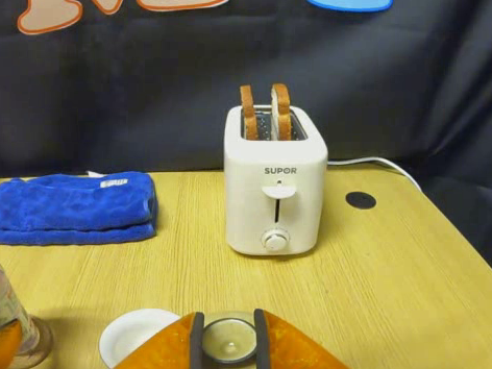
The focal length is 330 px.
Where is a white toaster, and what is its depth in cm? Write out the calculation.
Location: (272, 168)
Edges: (225, 180), (322, 180)
Size in the image = 322 - 225 = 97 px
Actual size ≈ 11.3 cm
Depth = focal length × actual size / size in the image = 330 × 11.3 / 97 = 38.4 cm
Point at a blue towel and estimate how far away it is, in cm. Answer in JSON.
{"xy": [54, 210], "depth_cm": 49.4}
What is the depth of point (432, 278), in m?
0.368
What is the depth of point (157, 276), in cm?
40.5
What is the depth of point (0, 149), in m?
0.620
